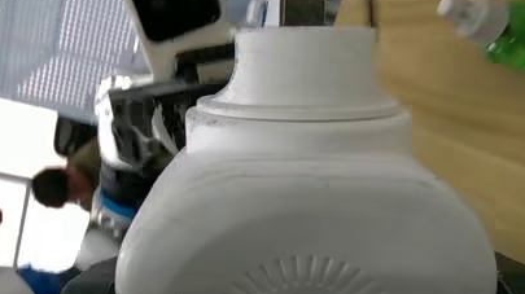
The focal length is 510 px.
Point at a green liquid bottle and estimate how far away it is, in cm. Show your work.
Position in the image: (519, 33)
Opposite edges: (487, 58), (505, 2)
Size in the image = √((505 − 487)² + (58 − 2)²) = 59 px
Actual size ≈ 3.7 cm
Distance from the camera = focal length × actual size ÷ size in the image = 510 × 3.7 ÷ 59 = 32.0 cm
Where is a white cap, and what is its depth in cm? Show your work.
Position in the image: (481, 17)
Opposite edges: (441, 1), (505, 28)
Size in the image = √((505 − 441)² + (28 − 1)²) = 69 px
Actual size ≈ 4.4 cm
Distance from the camera = focal length × actual size ÷ size in the image = 510 × 4.4 ÷ 69 = 32.5 cm
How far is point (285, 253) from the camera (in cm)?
7.1
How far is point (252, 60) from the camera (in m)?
0.075
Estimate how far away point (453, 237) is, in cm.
7.0
